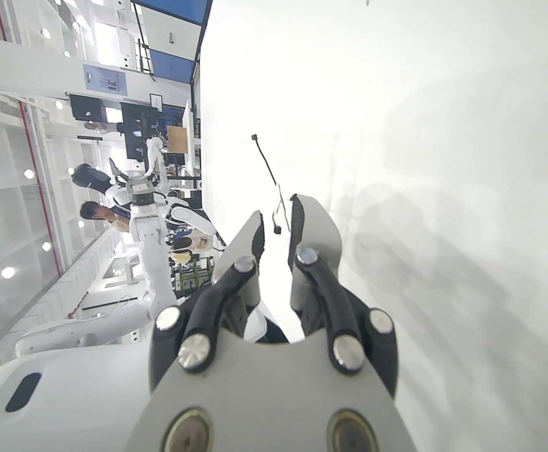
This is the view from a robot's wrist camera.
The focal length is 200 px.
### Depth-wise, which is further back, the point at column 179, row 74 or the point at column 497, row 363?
The point at column 179, row 74

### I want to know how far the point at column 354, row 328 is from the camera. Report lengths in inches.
2.4 inches

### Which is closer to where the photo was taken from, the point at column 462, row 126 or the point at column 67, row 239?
The point at column 462, row 126

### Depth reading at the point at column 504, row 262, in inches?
2.5 inches

